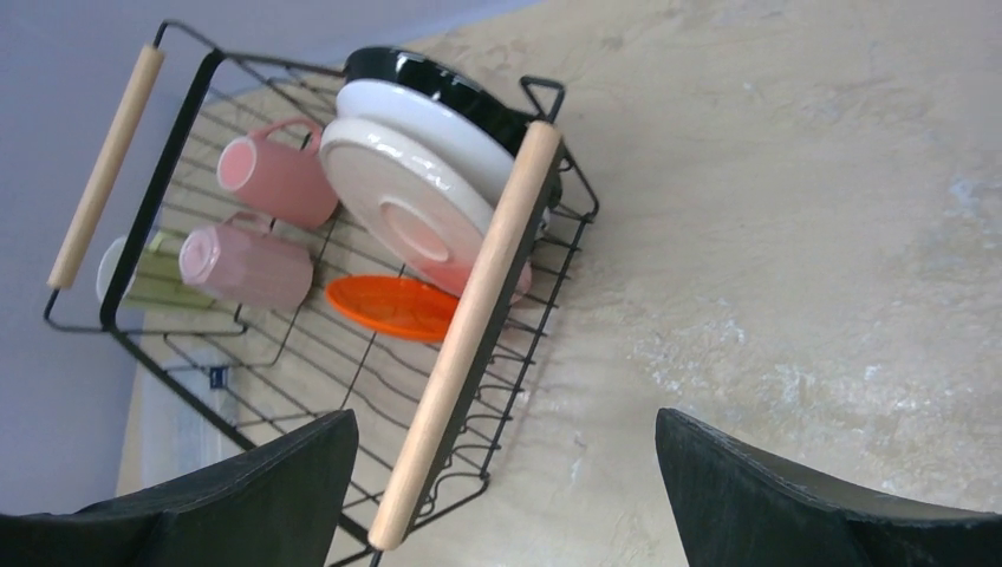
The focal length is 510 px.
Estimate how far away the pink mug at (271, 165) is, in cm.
52.6
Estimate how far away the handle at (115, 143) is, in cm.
49.0
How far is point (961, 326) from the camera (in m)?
0.341
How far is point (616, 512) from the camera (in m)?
0.417
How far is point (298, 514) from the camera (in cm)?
10.5
